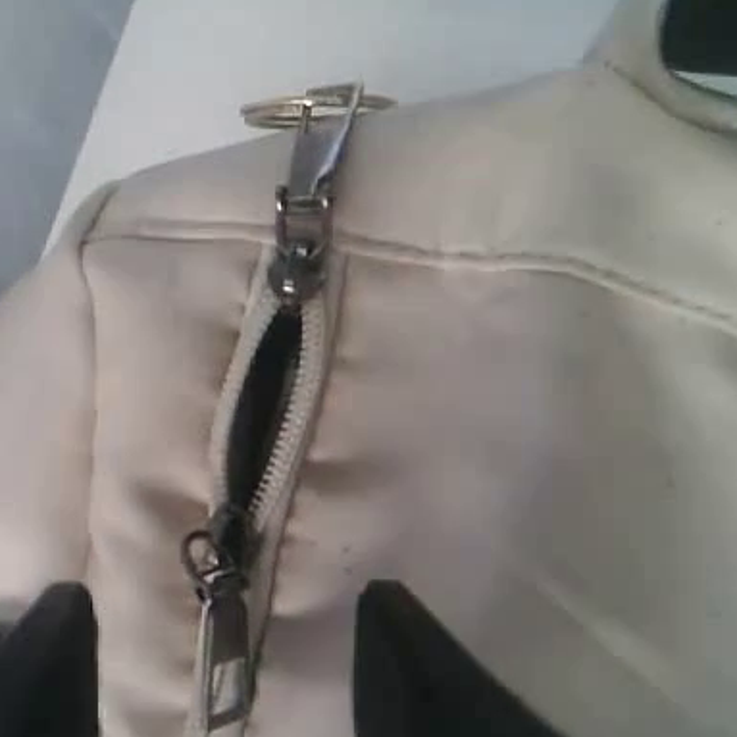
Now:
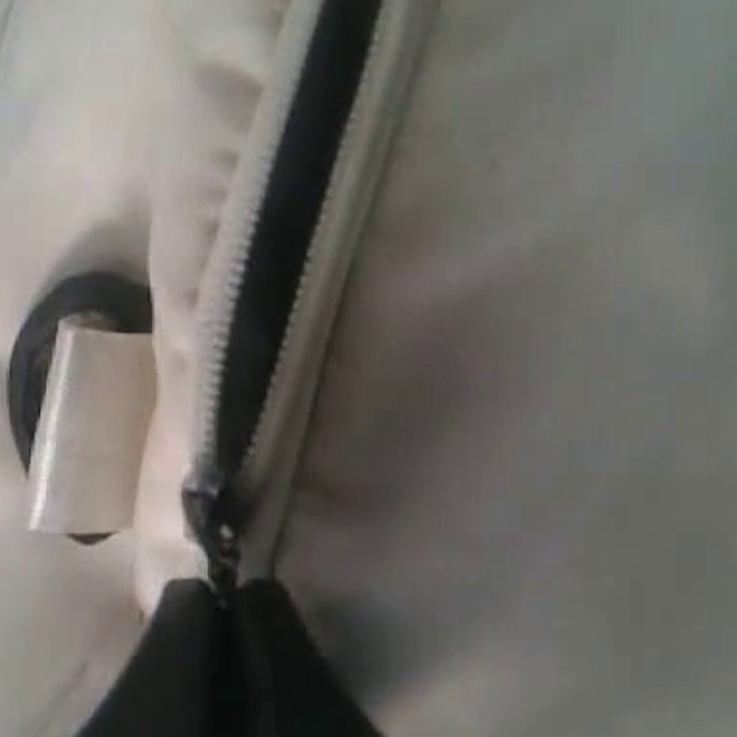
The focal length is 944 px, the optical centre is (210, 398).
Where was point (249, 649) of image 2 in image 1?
on the gripper
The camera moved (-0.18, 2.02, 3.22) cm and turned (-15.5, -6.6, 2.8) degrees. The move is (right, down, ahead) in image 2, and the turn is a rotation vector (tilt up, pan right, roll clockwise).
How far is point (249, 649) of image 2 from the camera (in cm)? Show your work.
Same point in image 1: it moves with the camera, so can't triangulate
Depth ≈ 9.7 cm
